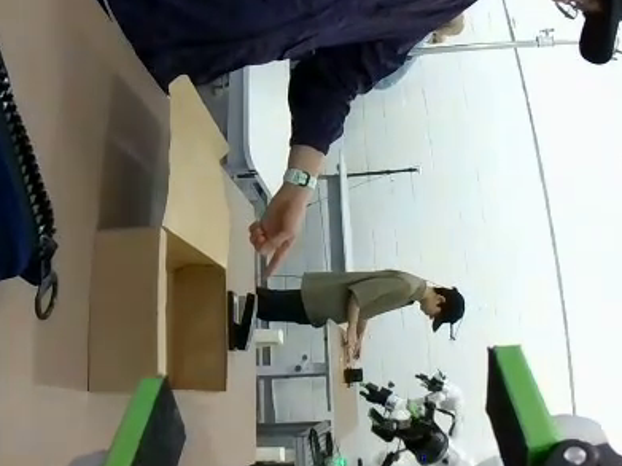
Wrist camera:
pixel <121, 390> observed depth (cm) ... 58.0
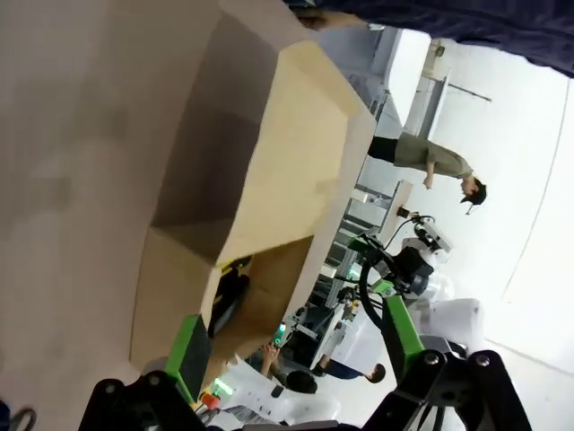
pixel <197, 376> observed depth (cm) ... 11.5
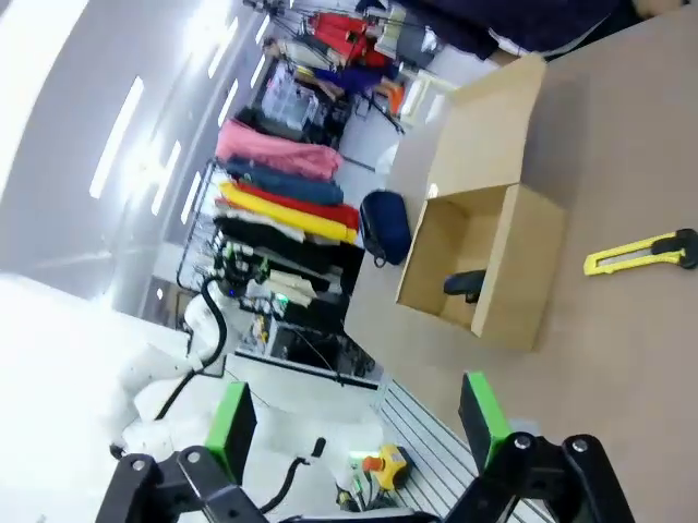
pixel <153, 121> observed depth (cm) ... 371.8
